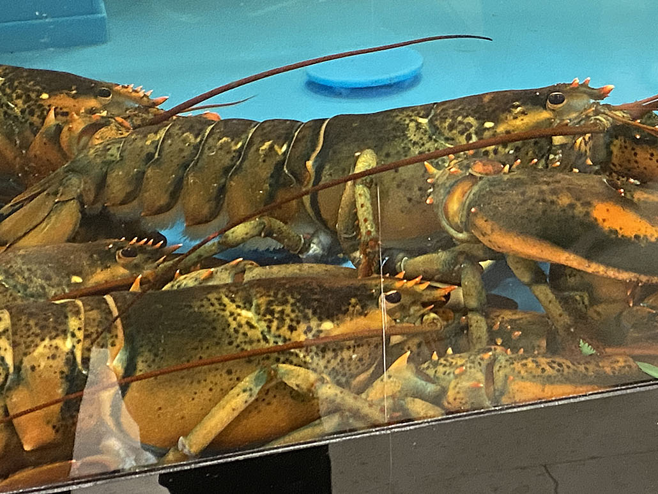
> Could you tell me how long the lobster near (x=281, y=163) is in the real world?
(A) 29 centimetres
(B) 7 centimetres
(C) 14 centimetres
(D) 3 centimetres
A
> How much distance separates the camera from the lobster near (x=281, y=163)?
(A) 87 centimetres
(B) 62 centimetres
B
